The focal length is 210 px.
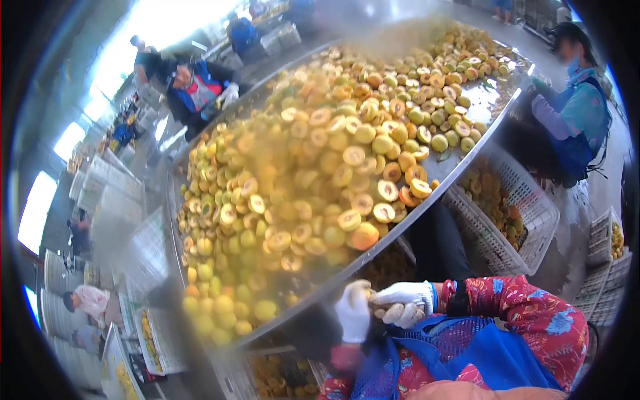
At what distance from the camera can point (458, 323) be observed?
245 mm

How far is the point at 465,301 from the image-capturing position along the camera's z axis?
285 mm

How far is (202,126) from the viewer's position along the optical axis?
107.1cm

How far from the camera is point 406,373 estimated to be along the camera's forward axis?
223 millimetres

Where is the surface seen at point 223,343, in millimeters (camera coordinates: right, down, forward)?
(-332, 462, 483)

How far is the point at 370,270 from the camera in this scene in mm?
655

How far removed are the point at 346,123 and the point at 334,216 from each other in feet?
0.91

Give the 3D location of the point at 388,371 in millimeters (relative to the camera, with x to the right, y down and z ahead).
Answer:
(101, 277, 236)

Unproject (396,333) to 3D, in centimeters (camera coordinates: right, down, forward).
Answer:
(13.5, 25.5, 31.9)

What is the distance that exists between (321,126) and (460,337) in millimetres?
617

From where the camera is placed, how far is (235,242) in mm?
624

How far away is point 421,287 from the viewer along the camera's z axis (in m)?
0.34

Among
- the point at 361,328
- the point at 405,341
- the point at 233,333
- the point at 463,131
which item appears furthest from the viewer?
the point at 463,131

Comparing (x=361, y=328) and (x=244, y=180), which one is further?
(x=244, y=180)

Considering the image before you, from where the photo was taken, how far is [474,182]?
75.5cm

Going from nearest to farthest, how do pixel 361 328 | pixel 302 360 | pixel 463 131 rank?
pixel 361 328 < pixel 463 131 < pixel 302 360

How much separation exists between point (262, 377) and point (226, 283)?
1.995 feet

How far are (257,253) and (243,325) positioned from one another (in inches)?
9.40

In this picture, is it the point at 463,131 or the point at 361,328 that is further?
the point at 463,131

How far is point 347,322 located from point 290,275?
0.25m

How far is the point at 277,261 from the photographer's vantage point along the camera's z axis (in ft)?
1.85

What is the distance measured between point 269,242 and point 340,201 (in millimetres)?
241

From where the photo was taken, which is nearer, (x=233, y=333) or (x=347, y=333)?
(x=347, y=333)
